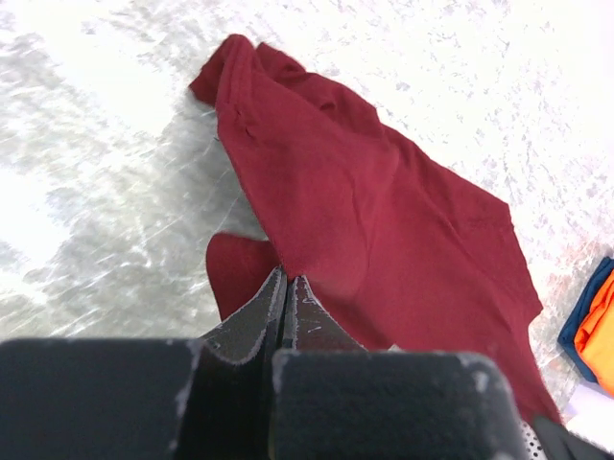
How far is pixel <280, 54> from me, looking through this camera (centimeters)?
Answer: Around 34.4 cm.
Between pixel <484, 82> and pixel <30, 118>, what's the distance (centimeters)?
Answer: Around 50.1 cm.
What depth would a depth sensor at the camera report for pixel <484, 82> (centimeters)?
Answer: Around 48.8 cm.
Which is farther away in this picture, pixel <186, 168> or pixel <531, 265>?
Answer: Pixel <531, 265>.
